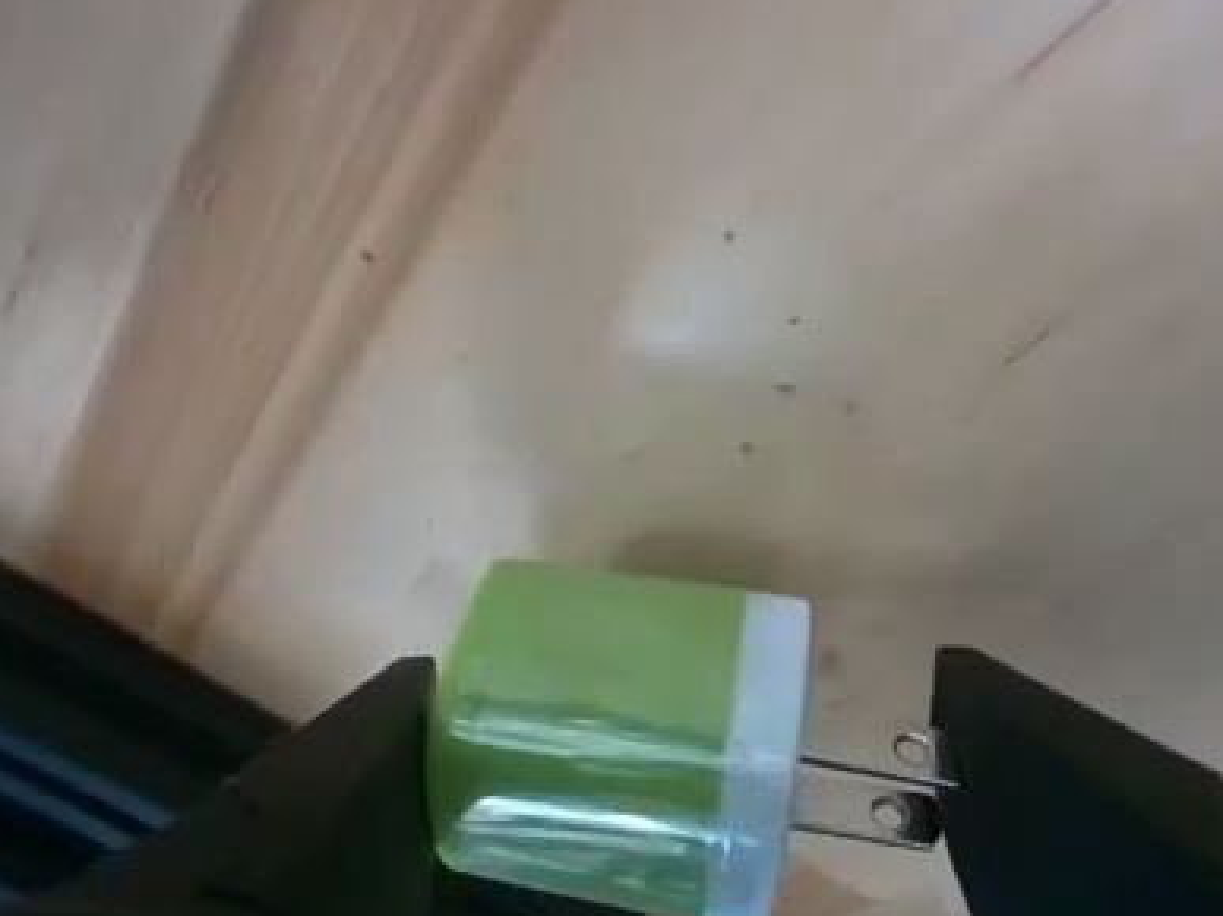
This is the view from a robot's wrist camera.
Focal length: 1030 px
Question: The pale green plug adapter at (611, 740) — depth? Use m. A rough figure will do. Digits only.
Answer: 0.09

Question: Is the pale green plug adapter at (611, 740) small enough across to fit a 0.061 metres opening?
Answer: yes

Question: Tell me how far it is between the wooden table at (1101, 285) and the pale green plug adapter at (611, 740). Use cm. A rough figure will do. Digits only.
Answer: 6

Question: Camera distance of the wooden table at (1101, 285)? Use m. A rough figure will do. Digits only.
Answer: 0.09

